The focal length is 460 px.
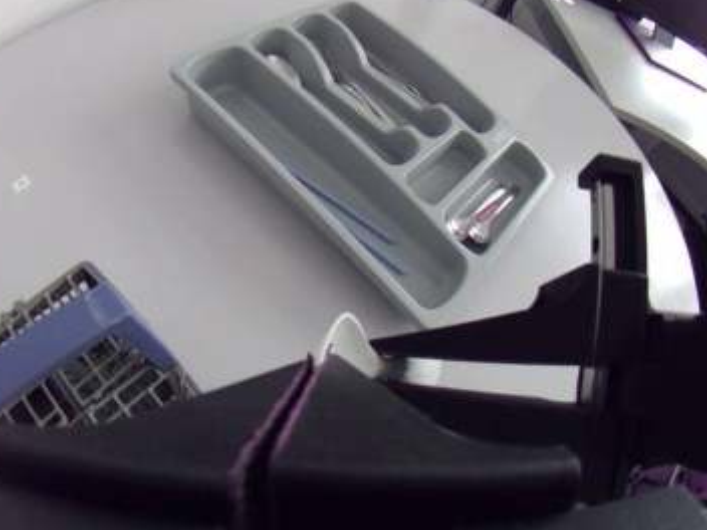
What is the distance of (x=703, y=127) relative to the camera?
2.810 feet

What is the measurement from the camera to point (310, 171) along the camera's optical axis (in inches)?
17.79

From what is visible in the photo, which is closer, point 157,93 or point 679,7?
point 157,93

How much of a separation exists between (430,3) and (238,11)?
1.139 ft

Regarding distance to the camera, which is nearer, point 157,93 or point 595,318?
point 595,318

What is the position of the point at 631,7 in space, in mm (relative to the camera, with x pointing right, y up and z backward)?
(666, 599, -801)

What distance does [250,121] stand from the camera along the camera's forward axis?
463mm

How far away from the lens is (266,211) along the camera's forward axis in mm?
421

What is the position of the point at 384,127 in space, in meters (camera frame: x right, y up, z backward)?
(0.034, 0.148, -0.474)

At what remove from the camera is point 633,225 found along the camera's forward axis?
138mm

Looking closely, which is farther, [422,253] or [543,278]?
[543,278]

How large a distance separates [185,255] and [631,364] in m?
0.351

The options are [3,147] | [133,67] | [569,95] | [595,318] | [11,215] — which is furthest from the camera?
[569,95]

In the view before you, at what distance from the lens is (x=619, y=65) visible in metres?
0.829

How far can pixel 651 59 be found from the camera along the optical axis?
0.912 metres

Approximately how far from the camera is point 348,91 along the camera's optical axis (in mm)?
509

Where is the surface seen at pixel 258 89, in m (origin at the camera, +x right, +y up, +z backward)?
(-0.102, 0.189, -0.458)

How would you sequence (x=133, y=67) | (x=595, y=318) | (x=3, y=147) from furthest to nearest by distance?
(x=133, y=67) > (x=3, y=147) > (x=595, y=318)

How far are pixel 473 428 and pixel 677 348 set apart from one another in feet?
0.222

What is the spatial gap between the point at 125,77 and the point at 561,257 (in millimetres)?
554

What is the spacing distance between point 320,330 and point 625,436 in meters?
0.288

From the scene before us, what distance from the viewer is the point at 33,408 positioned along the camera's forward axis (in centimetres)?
19.0

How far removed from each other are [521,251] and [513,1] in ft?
3.692
